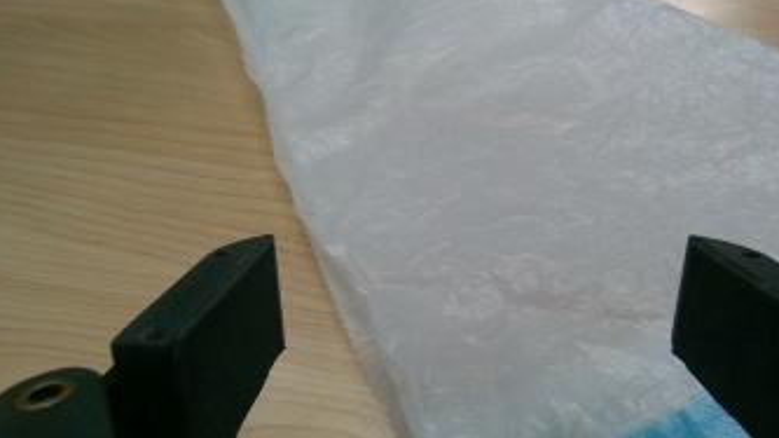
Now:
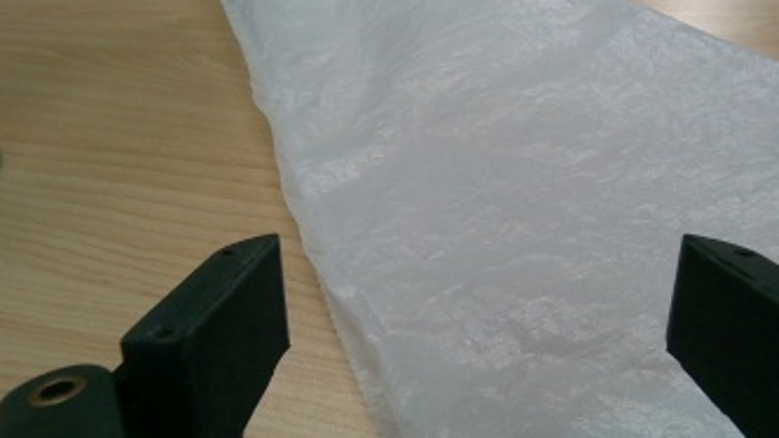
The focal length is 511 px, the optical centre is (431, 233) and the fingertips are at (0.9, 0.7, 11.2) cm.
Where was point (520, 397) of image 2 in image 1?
[501, 343]
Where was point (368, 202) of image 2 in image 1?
[358, 168]
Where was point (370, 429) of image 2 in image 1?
[359, 374]
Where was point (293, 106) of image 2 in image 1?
[285, 78]
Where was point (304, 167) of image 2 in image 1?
[296, 135]
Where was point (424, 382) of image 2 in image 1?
[410, 330]
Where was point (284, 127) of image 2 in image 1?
[276, 98]
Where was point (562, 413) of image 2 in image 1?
[541, 357]
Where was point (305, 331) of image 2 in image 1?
[296, 286]
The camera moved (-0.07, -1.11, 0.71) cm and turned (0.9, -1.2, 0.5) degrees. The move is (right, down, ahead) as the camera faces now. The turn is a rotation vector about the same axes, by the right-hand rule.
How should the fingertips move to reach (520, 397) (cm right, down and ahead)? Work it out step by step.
Same point in image 1: (501, 343)
Lens distortion: small
With the camera's turn undone = (501, 343) rotated by (-0.9, 1.2, -0.5) degrees = (513, 351)
Disparity in y = 351 - 397 = -46 px
Pixels from centre = 351 - 233 = 118 px
Depth = (focal length × move down - pixels from centre × move ahead) / disparity = (511 × (-1.11) - 118 × 0.71) / (-46) = (-567.21 - 83.78) / (-46) = -650.99 / (-46) = 14.2 cm
Right of the camera = (x - centre x) × depth / focal length = (520 - 431) × 14.2 / 511 = 2.5 cm
Down from the camera = (y - centre y) × depth / focal length = (397 - 233) × 14.2 / 511 = 4.6 cm
From the fingertips = (right, down, depth) - fingertips = (2.5, 4.6, 14.2) - (0.9, 0.7, 11.2) = (1.6, 3.9, 3.0) cm
Between the fingers? no
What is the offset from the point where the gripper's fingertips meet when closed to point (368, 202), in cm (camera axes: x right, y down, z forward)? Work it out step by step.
Same point in image 1: (358, 168)
Lens distortion: small
With the camera's turn undone = (358, 168) rotated by (-0.9, 1.2, -0.5) degrees = (368, 177)
Disparity in y = 177 - 202 = -25 px
Pixels from centre = 177 - 233 = -56 px
Depth = (focal length × move down - pixels from centre × move ahead) / disparity = (511 × (-1.11) - (-56) × 0.71) / (-25) = (-567.21 - (-39.76)) / (-25) = -527.45 / (-25) = 21.1 cm
Right of the camera = (x - centre x) × depth / focal length = (368 - 431) × 21.1 / 511 = -2.6 cm
Down from the camera = (y - centre y) × depth / focal length = (202 - 233) × 21.1 / 511 = -1.3 cm
From the fingertips = (right, down, depth) - fingertips = (-2.6, -1.3, 21.1) - (0.9, 0.7, 11.2) = (-3.5, -2.0, 9.9) cm
Between the fingers? no
